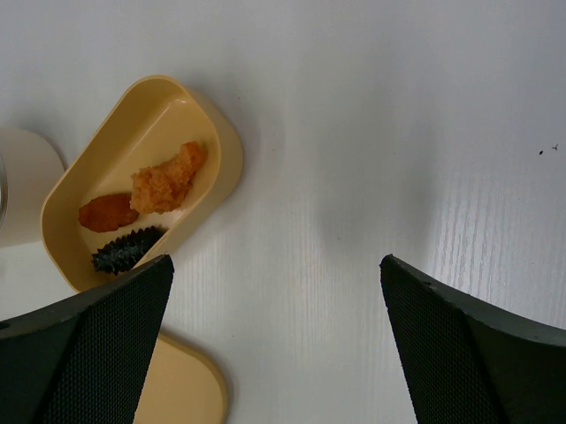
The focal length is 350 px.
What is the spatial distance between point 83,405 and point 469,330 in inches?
3.68

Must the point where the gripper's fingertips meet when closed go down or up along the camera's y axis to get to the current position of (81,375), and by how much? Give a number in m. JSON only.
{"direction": "down", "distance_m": 0.018}

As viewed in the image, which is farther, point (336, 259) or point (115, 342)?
point (336, 259)

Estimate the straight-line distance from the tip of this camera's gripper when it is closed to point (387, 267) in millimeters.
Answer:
47

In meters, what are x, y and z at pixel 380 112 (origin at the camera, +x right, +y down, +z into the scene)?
(0.067, -0.070, 0.235)

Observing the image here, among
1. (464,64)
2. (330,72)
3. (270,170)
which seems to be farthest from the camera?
(270,170)

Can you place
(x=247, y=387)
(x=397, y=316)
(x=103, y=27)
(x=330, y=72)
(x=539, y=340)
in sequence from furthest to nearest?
(x=103, y=27) → (x=247, y=387) → (x=330, y=72) → (x=397, y=316) → (x=539, y=340)

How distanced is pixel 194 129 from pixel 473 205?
0.695ft

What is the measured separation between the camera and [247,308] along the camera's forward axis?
280 mm

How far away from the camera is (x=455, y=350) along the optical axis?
8.7cm

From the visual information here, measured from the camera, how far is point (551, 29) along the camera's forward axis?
0.20 m

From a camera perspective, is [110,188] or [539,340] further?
[110,188]

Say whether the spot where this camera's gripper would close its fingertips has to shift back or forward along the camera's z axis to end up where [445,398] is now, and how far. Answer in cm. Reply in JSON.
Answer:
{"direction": "back", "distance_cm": 5.7}

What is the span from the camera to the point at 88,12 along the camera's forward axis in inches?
12.26

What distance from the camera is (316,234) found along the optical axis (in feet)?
0.84

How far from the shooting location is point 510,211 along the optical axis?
0.701 feet

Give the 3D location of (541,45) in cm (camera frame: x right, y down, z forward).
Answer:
(15.3, -10.0, 20.2)

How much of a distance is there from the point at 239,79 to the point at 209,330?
0.678ft

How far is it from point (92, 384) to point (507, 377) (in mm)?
94

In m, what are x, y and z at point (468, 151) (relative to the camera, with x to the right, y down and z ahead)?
(0.118, -0.041, 0.219)

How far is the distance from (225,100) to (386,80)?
0.402 ft

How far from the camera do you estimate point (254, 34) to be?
0.26 metres

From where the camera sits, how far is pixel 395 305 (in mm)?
131

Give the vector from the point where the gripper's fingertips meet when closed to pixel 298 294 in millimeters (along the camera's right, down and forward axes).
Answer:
(16, 41, 115)

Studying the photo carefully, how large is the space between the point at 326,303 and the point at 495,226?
124mm

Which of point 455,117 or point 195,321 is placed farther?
point 195,321

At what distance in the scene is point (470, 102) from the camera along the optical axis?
217 mm
